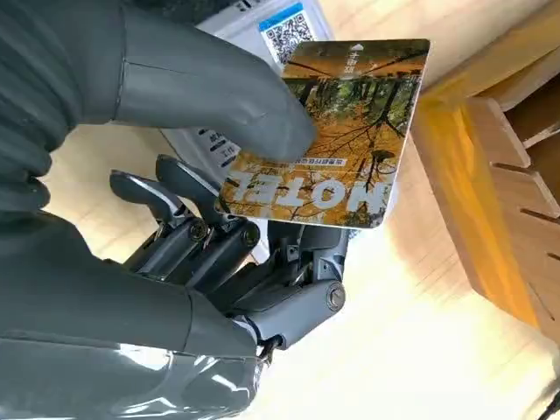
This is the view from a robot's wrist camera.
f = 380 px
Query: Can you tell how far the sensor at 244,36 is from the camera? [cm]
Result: 15.7
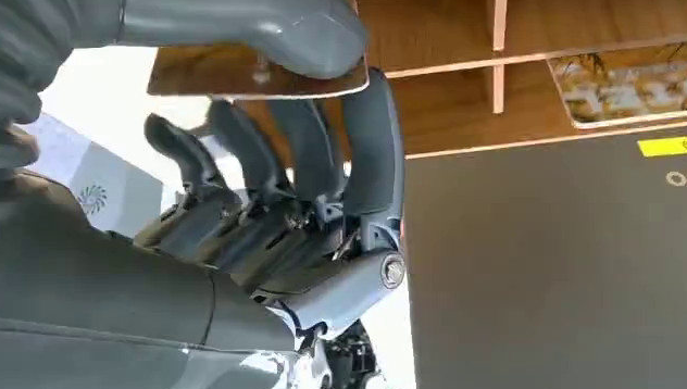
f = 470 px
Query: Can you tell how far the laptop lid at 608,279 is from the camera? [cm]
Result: 22.7
